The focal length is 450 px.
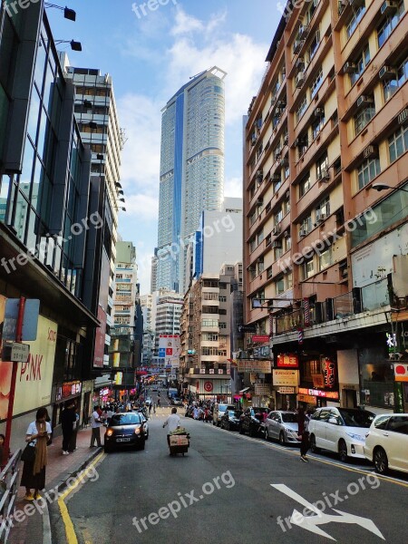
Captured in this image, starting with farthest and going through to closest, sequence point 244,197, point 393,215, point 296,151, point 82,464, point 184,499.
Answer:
point 244,197, point 296,151, point 393,215, point 82,464, point 184,499

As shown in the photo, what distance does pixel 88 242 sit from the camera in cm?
3259

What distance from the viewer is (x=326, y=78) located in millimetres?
29859

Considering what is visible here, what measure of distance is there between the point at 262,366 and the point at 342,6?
84.8ft

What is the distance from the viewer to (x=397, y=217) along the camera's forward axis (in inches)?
784

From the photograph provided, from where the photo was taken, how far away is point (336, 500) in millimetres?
8430

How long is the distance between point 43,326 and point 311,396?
19238 mm

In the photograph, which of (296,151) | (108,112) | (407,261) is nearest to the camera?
(407,261)

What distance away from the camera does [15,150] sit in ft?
42.1

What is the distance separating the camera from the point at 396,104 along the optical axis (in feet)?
70.1

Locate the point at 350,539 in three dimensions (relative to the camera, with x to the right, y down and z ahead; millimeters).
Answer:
(2008, 3674, 6105)

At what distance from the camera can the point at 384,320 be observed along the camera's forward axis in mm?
17766

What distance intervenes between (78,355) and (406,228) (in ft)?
71.4

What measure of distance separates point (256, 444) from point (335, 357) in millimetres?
9398

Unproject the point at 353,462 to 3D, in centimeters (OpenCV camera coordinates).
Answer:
(486, 622, 1451)

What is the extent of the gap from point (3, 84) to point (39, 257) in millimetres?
7153

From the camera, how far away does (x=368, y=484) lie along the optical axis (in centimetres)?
1013

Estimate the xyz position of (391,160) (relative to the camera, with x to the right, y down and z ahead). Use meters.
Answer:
(9.27, -5.54, 22.05)

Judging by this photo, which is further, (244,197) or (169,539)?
(244,197)

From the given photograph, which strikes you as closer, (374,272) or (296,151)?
(374,272)

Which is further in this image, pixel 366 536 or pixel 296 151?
pixel 296 151

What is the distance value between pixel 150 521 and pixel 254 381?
131 feet

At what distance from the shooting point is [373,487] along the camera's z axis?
9789 millimetres
